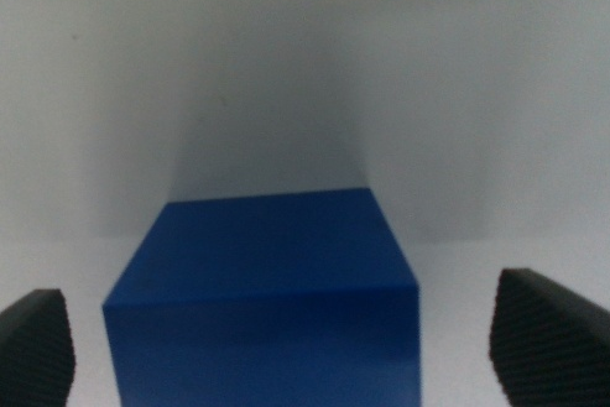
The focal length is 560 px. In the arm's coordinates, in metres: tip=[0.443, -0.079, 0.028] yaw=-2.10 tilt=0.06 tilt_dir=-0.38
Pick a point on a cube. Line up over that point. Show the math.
Cube: at (264, 298)
Going straight down, the gripper lands at: (275, 330)
Error right in the picture ≈ -0.003 m
Error up in the picture ≈ 0.011 m
Picture right, in the arm's axes = (cos(yaw), sin(yaw)) = (cos(-2.10), sin(-2.10)) = (-0.505, -0.863)
Picture up, in the arm's axes = (-sin(yaw), cos(yaw)) = (0.863, -0.505)
Move = error right × picture right + error up × picture up = -0.003 × (-0.505, -0.863) + 0.011 × (0.863, -0.505) = (0.011, -0.003) m
Target = tip + move = (0.443, -0.079) + (0.011, -0.003) = (0.454, -0.082) m
Distance to move = √(0.011² + (-0.003)²) = 0.011 m
Lined up already (within 0.02 m)? 0.011 < 0.02, so yes
